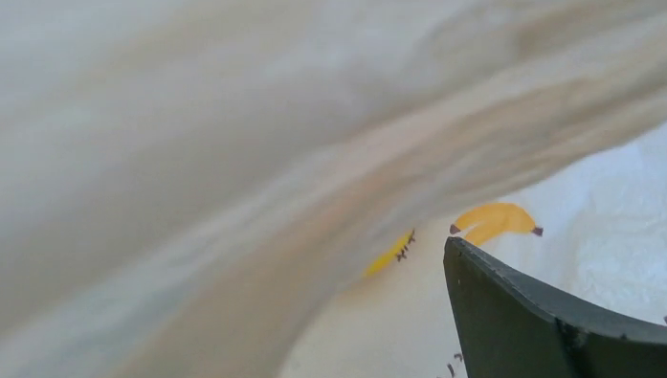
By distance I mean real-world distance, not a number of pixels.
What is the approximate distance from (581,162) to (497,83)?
83 millimetres

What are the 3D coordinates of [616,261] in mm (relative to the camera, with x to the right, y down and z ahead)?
(175, 45, 250)

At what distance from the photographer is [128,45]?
328 millimetres

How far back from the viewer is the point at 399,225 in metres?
0.272

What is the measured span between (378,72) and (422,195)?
106 mm

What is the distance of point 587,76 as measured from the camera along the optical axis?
309 mm

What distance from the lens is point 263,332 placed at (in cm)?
24.0

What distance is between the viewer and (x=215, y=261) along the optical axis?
0.827 feet

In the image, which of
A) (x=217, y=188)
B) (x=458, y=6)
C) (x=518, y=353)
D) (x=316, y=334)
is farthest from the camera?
(x=458, y=6)

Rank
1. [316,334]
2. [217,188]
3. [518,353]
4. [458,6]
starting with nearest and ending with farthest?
[518,353], [316,334], [217,188], [458,6]

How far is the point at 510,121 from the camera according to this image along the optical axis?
29.6 cm

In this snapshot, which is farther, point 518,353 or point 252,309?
point 252,309

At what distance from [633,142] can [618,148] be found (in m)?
0.014

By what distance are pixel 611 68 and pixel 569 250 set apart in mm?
158

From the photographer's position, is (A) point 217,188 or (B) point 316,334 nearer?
(B) point 316,334

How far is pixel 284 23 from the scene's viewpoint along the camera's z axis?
33.9 centimetres

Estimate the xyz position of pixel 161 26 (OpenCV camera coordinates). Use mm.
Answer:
(-137, -129, 333)

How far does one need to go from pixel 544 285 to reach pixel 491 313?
0.047ft

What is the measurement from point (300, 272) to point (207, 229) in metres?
0.069

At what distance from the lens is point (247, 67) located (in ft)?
1.055

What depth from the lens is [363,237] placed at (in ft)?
0.874

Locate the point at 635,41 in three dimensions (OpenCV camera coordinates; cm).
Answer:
(24.2, -11.8, 32.5)
